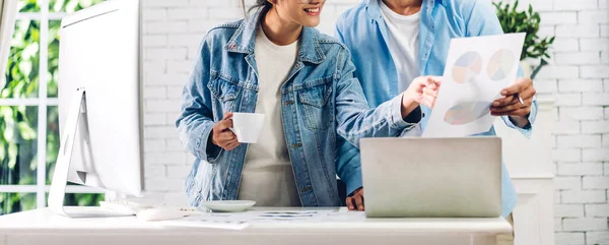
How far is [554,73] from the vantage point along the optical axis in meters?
3.72

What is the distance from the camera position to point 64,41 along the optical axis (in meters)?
1.68

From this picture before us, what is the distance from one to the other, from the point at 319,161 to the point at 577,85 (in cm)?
238

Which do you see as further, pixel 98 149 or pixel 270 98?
pixel 270 98

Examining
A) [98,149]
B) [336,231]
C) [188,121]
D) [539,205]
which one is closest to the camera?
[336,231]

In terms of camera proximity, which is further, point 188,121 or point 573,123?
point 573,123

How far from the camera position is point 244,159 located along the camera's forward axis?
1830mm

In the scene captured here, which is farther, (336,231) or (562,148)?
(562,148)

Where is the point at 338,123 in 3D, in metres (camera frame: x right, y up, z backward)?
(0.09, 0.00, -1.84)

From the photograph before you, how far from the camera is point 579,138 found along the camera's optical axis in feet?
12.2

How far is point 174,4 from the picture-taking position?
382cm

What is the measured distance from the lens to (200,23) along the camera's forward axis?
12.5 ft

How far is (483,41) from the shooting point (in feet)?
4.11

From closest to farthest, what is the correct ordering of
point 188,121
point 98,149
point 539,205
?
point 98,149, point 188,121, point 539,205

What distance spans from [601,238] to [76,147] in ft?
9.87

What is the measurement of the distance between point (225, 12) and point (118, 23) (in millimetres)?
2377

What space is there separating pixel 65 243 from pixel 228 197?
0.59 metres

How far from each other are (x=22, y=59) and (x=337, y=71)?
2741 millimetres

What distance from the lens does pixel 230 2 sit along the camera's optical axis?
3.81 meters

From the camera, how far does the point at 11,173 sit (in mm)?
3986

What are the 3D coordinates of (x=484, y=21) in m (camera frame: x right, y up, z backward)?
(0.51, 0.28, -1.94)

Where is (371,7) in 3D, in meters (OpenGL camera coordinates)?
(0.20, 0.33, -2.00)

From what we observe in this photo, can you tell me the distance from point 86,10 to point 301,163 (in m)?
0.65
